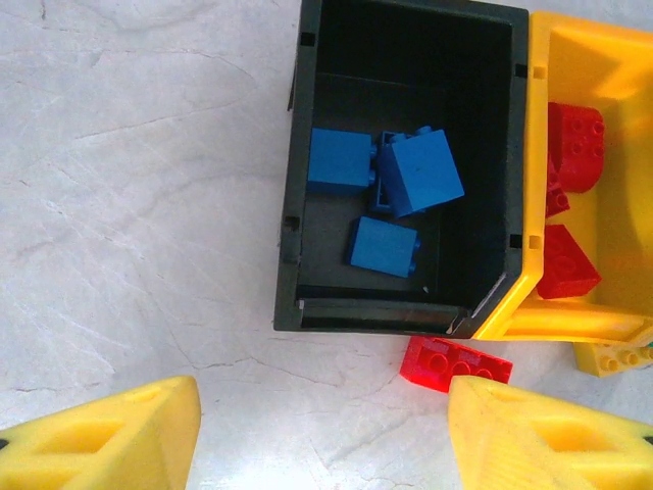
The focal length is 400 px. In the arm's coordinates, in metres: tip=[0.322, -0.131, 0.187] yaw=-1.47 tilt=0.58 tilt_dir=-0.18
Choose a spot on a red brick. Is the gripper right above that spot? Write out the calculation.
Red brick: pixel (454, 362)
Going straight down, the gripper lands at: (280, 333)
Gap right in the image ≈ 0.109 m
Gap up in the image ≈ -0.022 m
Image right, in the arm's axes = (cos(yaw), sin(yaw)) = (cos(-1.47), sin(-1.47)) = (0.101, -0.995)
Image up, in the arm's axes = (-sin(yaw), cos(yaw)) = (0.995, 0.101)
Move = gap right × image right + gap up × image up = 0.109 × (0.101, -0.995) + (-0.022) × (0.995, 0.101) = (-0.011, -0.111) m
Goal = tip + move = (0.322, -0.131) + (-0.011, -0.111) = (0.311, -0.242) m
Distance to move = √((-0.011)² + (-0.111)²) = 0.112 m
Lined up (within 0.02 m)? 0.112 ≥ 0.02, so no
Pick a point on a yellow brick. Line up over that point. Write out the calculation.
Yellow brick: pixel (612, 357)
Going straight down, the gripper lands at: (280, 333)
Gap right in the image ≈ 0.224 m
Gap up in the image ≈ -0.024 m
Image right, in the arm's axes = (cos(yaw), sin(yaw)) = (cos(-1.47), sin(-1.47)) = (0.101, -0.995)
Image up, in the arm's axes = (-sin(yaw), cos(yaw)) = (0.995, 0.101)
Move = gap right × image right + gap up × image up = 0.224 × (0.101, -0.995) + (-0.024) × (0.995, 0.101) = (-0.001, -0.225) m
Goal = tip + move = (0.322, -0.131) + (-0.001, -0.225) = (0.321, -0.356) m
Distance to move = √((-0.001)² + (-0.225)²) = 0.225 m
Lined up already (within 0.02 m)? 0.225 ≥ 0.02, so no
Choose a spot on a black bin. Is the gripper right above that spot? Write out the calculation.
Black bin: pixel (403, 306)
Going straight down, the gripper lands at: (280, 333)
Gap right in the image ≈ 0.068 m
Gap up in the image ≈ 0.014 m
Image right, in the arm's axes = (cos(yaw), sin(yaw)) = (cos(-1.47), sin(-1.47)) = (0.101, -0.995)
Image up, in the arm's axes = (-sin(yaw), cos(yaw)) = (0.995, 0.101)
Move = gap right × image right + gap up × image up = 0.068 × (0.101, -0.995) + 0.014 × (0.995, 0.101) = (0.021, -0.066) m
Goal = tip + move = (0.322, -0.131) + (0.021, -0.066) = (0.343, -0.197) m
Distance to move = √(0.021² + (-0.066)²) = 0.069 m
Lined up (within 0.02 m)? 0.069 ≥ 0.02, so no
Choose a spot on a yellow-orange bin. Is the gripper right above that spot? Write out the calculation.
Yellow-orange bin: pixel (571, 306)
Going straight down, the gripper lands at: (280, 333)
Gap right in the image ≈ 0.182 m
Gap up in the image ≈ 0.012 m
Image right, in the arm's axes = (cos(yaw), sin(yaw)) = (cos(-1.47), sin(-1.47)) = (0.101, -0.995)
Image up, in the arm's axes = (-sin(yaw), cos(yaw)) = (0.995, 0.101)
Move = gap right × image right + gap up × image up = 0.182 × (0.101, -0.995) + 0.012 × (0.995, 0.101) = (0.030, -0.180) m
Goal = tip + move = (0.322, -0.131) + (0.030, -0.180) = (0.352, -0.311) m
Distance to move = √(0.030² + (-0.180)²) = 0.182 m
Lined up (within 0.02 m)? 0.182 ≥ 0.02, so no
